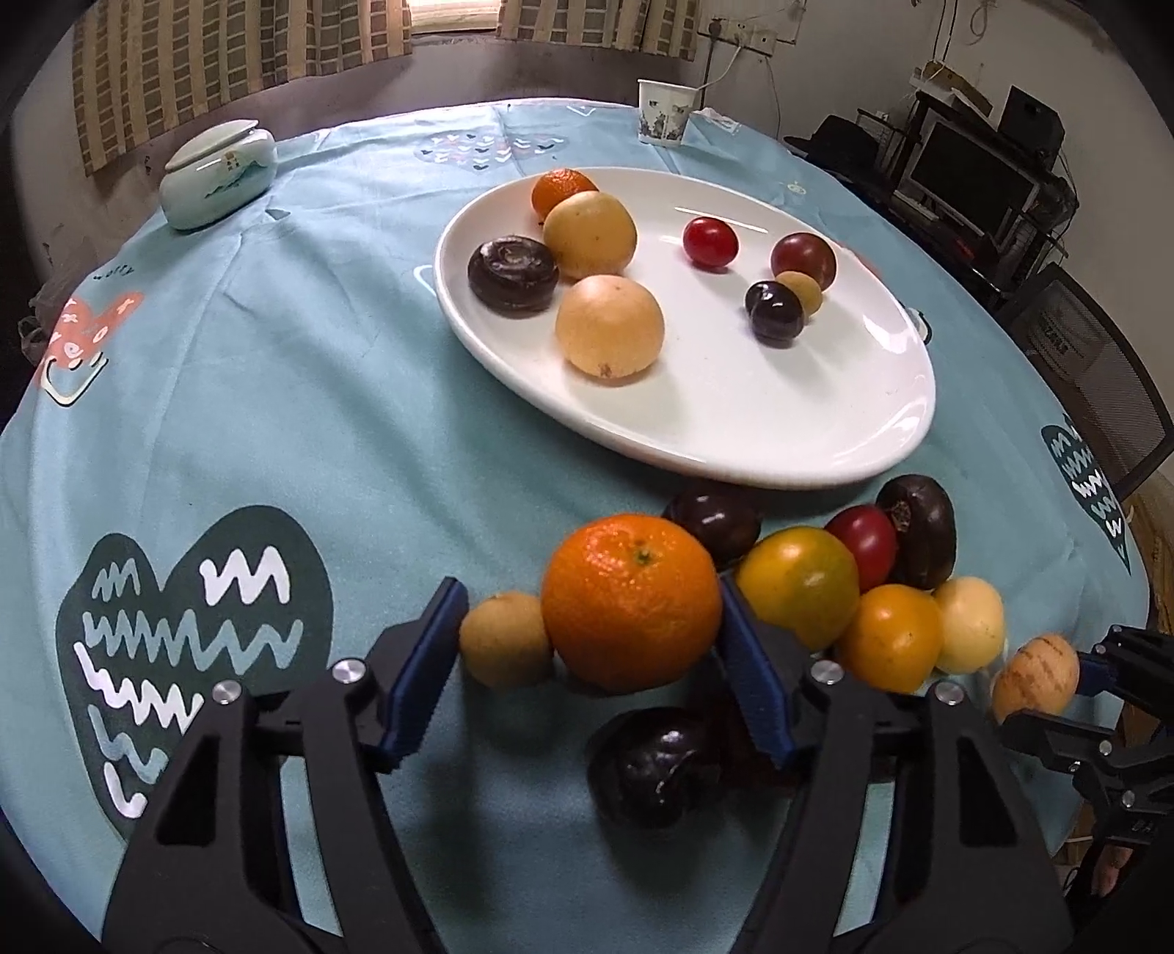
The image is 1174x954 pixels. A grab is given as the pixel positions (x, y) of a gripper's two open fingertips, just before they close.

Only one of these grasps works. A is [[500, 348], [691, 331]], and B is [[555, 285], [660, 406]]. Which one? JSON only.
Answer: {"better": "A", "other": "blocked"}

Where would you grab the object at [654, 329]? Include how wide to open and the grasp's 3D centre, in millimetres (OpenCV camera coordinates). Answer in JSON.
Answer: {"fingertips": [[528, 337], [682, 365]], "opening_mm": 65, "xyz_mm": [8, -47, 180]}

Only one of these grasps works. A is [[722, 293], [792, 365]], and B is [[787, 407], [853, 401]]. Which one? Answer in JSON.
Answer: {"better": "A", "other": "misses"}

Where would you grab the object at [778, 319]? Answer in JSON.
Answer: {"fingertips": [[743, 336], [806, 334]]}

